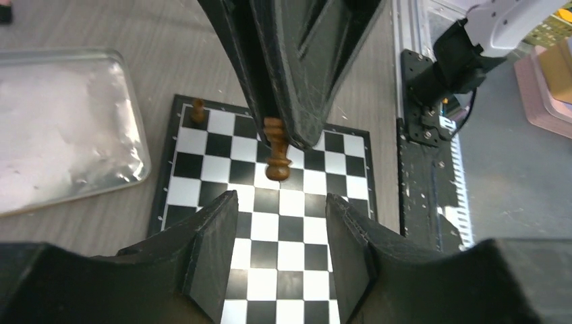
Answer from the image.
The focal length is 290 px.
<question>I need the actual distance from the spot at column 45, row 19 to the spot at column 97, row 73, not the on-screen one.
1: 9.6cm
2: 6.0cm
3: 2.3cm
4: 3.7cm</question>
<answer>1: 9.6cm</answer>
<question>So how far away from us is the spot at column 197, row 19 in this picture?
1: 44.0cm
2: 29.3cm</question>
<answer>1: 44.0cm</answer>
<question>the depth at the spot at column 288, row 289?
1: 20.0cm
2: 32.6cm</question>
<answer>2: 32.6cm</answer>
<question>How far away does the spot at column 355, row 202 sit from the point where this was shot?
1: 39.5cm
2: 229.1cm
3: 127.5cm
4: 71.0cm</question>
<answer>1: 39.5cm</answer>
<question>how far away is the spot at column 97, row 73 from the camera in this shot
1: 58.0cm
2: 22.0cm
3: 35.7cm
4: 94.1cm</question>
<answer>3: 35.7cm</answer>
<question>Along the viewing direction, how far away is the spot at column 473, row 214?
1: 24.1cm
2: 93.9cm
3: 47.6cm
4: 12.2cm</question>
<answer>3: 47.6cm</answer>
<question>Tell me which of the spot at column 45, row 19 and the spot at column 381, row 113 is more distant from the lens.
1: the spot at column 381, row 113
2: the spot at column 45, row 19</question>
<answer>1: the spot at column 381, row 113</answer>
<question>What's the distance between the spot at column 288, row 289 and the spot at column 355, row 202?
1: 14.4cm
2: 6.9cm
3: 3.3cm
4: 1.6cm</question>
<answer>1: 14.4cm</answer>
